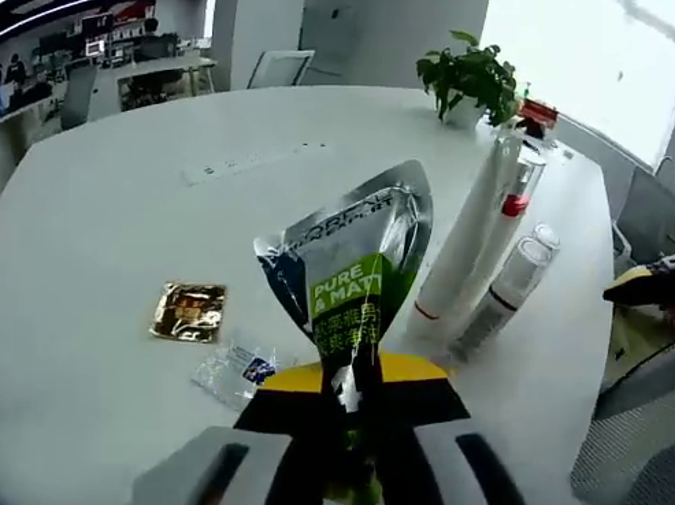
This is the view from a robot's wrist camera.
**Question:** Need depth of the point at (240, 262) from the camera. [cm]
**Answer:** 29.3

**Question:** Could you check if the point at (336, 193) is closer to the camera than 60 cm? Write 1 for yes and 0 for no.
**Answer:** 1

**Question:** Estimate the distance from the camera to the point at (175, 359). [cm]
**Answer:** 20.1

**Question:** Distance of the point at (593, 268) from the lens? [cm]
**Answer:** 35.7

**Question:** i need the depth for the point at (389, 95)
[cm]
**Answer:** 110.4

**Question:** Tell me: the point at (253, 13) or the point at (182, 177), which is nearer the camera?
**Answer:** point at (182, 177)

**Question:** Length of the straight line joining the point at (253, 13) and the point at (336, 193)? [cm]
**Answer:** 267.9

